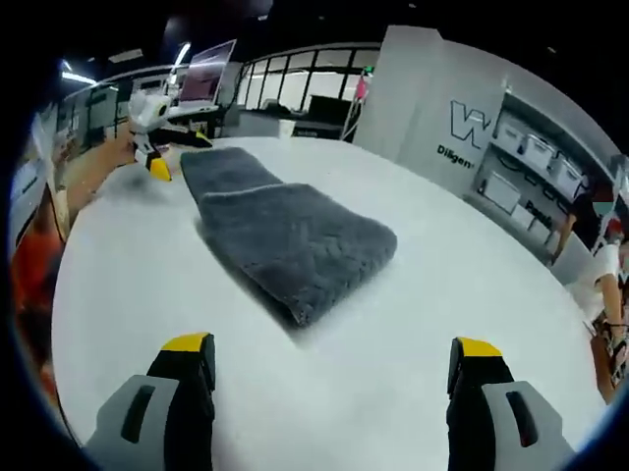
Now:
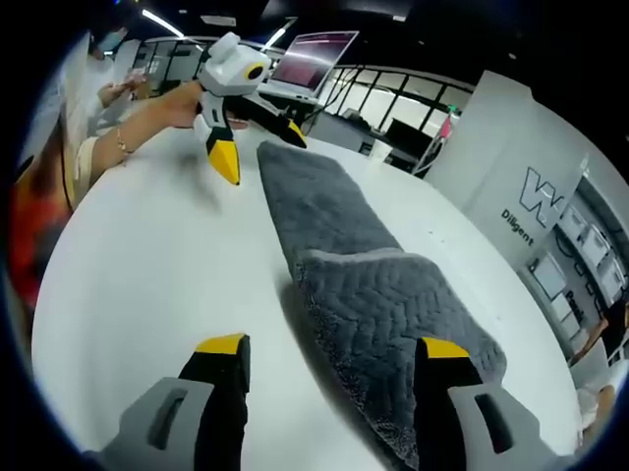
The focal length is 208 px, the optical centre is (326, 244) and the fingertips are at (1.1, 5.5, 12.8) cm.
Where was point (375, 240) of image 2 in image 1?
[264, 185]
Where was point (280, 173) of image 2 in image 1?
[196, 168]
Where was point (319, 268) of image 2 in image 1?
[209, 200]
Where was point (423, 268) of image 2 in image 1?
[297, 189]
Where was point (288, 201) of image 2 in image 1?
[202, 183]
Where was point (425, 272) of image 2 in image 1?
[299, 192]
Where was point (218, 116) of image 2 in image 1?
[148, 146]
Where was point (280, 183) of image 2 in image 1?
[197, 174]
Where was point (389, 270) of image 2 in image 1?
[268, 196]
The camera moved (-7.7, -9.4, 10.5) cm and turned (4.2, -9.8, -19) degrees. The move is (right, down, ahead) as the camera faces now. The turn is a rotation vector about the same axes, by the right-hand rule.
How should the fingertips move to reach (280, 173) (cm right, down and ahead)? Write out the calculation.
Match in image 1: (196, 168)
Lens distortion: too large to triangulate
Depth ≈ 30.7 cm
Right of the camera ≈ -7.1 cm
Down from the camera ≈ -11.2 cm
Offset = (right, down, depth) − fingertips = (-7.1, -11.2, 30.7) − (1.1, 5.5, 12.8) = (-8.2, -16.7, 17.9) cm
Between the fingers? no
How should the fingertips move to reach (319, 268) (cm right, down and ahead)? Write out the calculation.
Match in image 1: (209, 200)
Lens distortion: too large to triangulate
Depth ≈ 15.1 cm
Right of the camera = (x − centre x) × depth ÷ focal length = (319 − 326) × 15.1 ÷ 208 = -0.5 cm
Down from the camera = (y − centre y) × depth ÷ focal length = (268 − 244) × 15.1 ÷ 208 = 1.7 cm
Offset = (right, down, depth) − fingertips = (-0.5, 1.7, 15.1) − (1.1, 5.5, 12.8) = (-1.6, -3.8, 2.3) cm
Between the fingers? no
